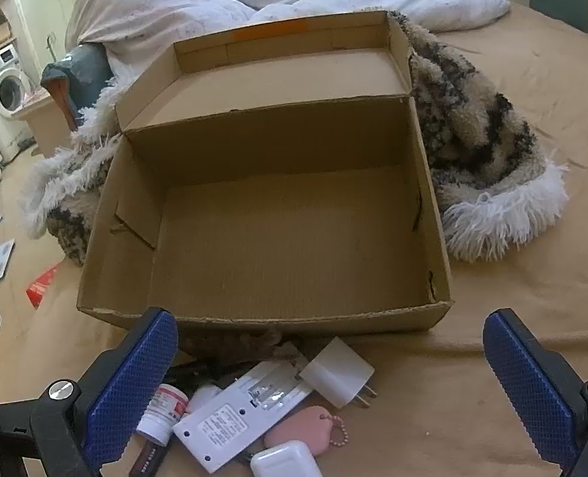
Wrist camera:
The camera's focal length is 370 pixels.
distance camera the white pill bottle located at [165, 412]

24.9 centimetres.

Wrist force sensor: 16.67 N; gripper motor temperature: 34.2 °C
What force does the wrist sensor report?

The wrist sensor reports a force of 16.67 N.

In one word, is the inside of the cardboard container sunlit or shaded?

Shaded

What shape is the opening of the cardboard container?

Roughly rectangular

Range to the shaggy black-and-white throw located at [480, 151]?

35.5 centimetres.

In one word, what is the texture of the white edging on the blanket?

Shaggy

